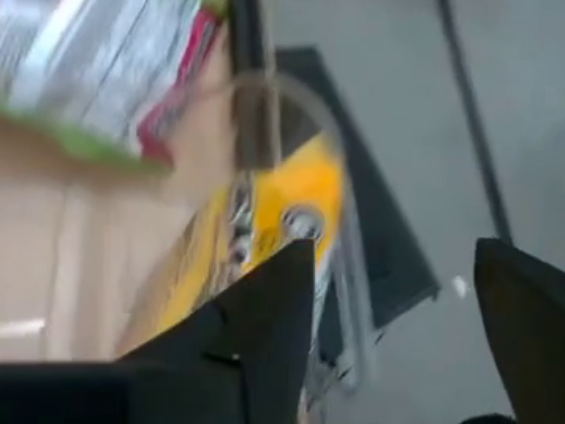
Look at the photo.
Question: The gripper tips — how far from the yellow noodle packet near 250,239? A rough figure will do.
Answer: 3 inches

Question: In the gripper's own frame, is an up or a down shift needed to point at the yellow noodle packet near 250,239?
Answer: down

